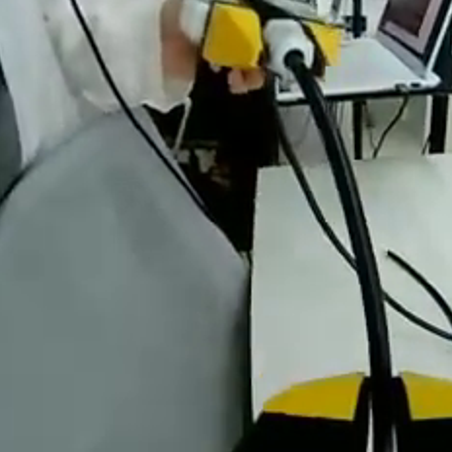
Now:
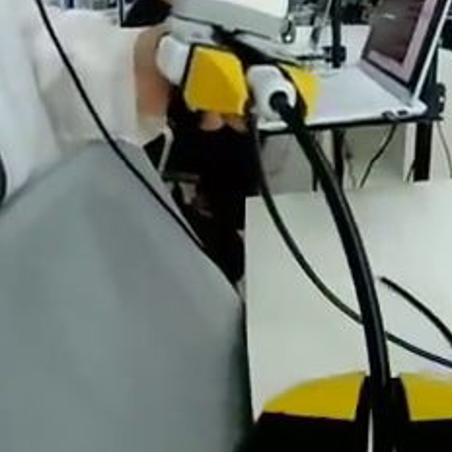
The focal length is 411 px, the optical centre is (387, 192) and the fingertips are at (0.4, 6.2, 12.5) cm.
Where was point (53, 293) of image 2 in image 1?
[64, 263]
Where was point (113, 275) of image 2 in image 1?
[123, 246]
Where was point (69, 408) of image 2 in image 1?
[73, 378]
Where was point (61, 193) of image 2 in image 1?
[75, 163]
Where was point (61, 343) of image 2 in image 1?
[69, 313]
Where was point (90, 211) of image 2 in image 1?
[103, 181]
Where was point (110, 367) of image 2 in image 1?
[114, 338]
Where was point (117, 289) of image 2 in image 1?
[126, 260]
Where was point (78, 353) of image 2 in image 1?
[85, 324]
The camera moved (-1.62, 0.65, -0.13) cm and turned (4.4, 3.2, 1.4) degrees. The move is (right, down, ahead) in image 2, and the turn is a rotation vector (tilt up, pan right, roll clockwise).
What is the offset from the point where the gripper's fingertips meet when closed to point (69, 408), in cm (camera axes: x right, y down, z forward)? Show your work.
In image 1: (73, 378)
Lens distortion: large, but it has little effect on this depth
Corrected for the turn = (73, 378) rotated by (-4.4, -3.2, -1.4) degrees = (26, 436)
Shift in x = 26 − 69 = -43 px
Pixels from centre = 26 − 387 = -361 px
Depth = (focal length × move right − pixels from centre × move ahead) ÷ shift = (411 × (-1.62) − (-361) × (-0.13)) ÷ (-43) = (-665.82 − 46.93) ÷ (-43) = -712.75 ÷ (-43) = 16.6 cm
Right of the camera ≈ -19.3 cm
Down from the camera ≈ 13.1 cm
From the fingertips = (right, down, depth) − fingertips = (-19.3, 13.1, 16.6) − (0.4, 6.2, 12.5) = (-19.7, 6.9, 4.1) cm
Would closing now pinch that exact spot? no
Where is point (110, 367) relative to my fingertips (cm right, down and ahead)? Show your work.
In image 1: (114, 338)
Lens distortion: too large to triangulate
Depth ≈ 21.2 cm
Right of the camera ≈ -18.7 cm
Down from the camera ≈ 11.8 cm
From the fingertips = (right, down, depth) − fingertips = (-18.7, 11.8, 21.2) − (0.4, 6.2, 12.5) = (-19.1, 5.6, 8.7) cm
Would closing now pinch that exact spot? no
